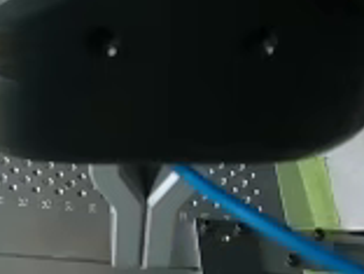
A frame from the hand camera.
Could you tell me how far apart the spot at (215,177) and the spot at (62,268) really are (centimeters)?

I'd say 18.2 cm.

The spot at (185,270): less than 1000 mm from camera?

Yes

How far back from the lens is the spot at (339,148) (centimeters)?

72.7 cm, roughly.

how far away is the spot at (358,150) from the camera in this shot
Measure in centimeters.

It's about 73.2 cm away.

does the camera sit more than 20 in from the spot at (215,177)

Yes

